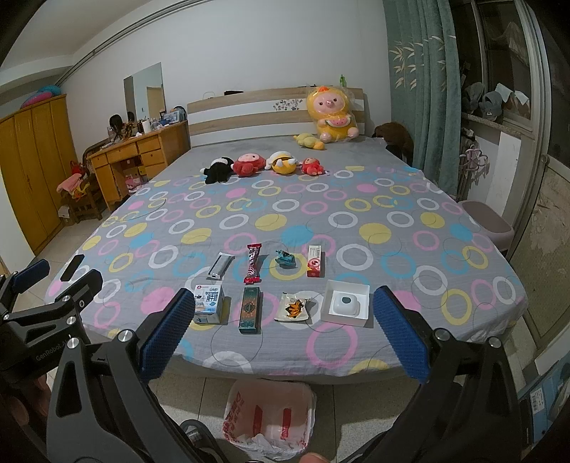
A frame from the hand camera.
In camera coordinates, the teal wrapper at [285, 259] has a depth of 569 mm.
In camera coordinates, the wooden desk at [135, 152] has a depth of 1675 mm.
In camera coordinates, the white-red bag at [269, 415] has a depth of 550 mm.
